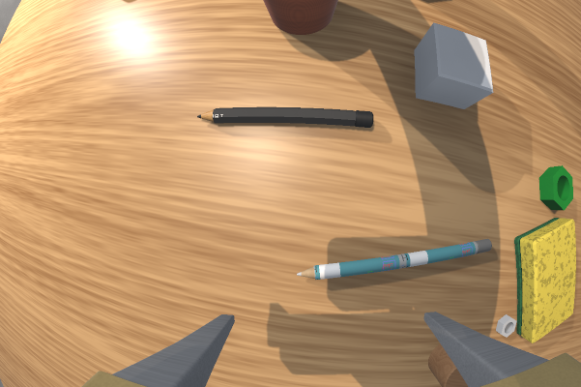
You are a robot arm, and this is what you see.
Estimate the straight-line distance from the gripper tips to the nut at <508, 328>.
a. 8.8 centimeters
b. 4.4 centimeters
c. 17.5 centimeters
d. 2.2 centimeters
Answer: c.
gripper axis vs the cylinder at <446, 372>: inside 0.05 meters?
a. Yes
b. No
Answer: b.
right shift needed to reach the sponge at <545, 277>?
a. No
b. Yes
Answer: b.
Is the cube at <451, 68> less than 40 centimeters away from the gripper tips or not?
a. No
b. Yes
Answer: b.
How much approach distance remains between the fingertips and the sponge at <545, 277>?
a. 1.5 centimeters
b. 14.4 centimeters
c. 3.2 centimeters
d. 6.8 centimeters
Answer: c.
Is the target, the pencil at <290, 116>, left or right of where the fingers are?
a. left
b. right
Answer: a.
